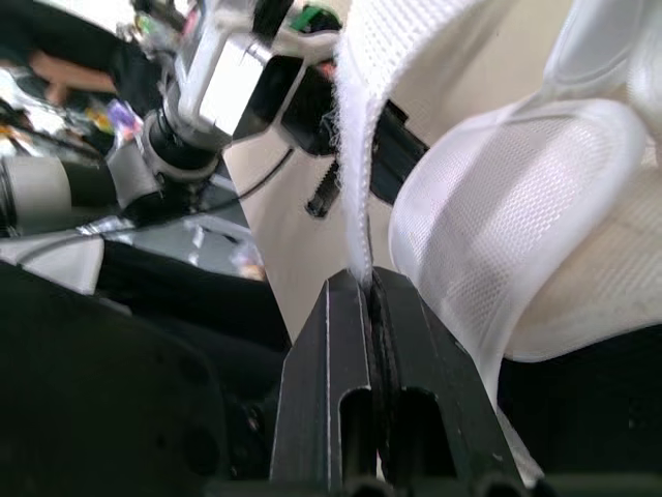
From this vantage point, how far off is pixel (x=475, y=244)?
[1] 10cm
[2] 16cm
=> 1
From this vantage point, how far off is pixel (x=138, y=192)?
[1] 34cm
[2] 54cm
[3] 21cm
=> 1
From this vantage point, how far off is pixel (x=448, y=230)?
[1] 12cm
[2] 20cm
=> 1
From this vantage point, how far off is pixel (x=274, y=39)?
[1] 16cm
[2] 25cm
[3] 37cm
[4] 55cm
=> 1
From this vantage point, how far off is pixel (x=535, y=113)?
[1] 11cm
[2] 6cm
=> 1
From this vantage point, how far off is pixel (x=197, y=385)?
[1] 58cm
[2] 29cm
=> 2
